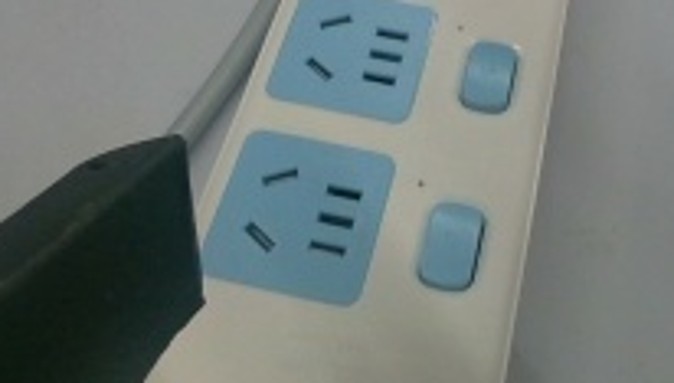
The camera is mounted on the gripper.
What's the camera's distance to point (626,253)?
Looks like 6.6 in.
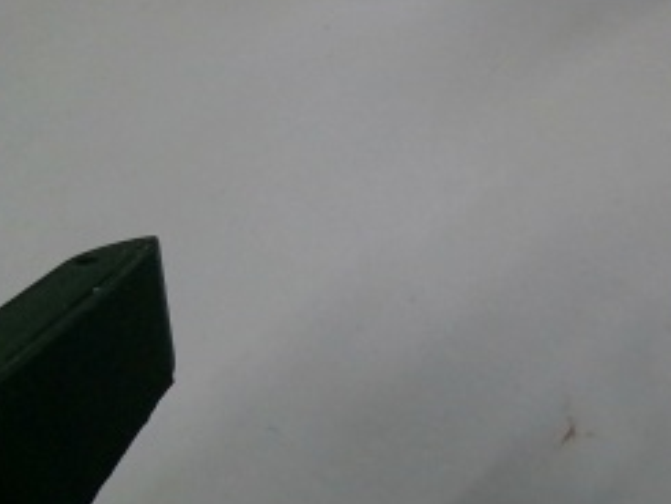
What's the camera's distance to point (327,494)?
Looks like 5.8 in.
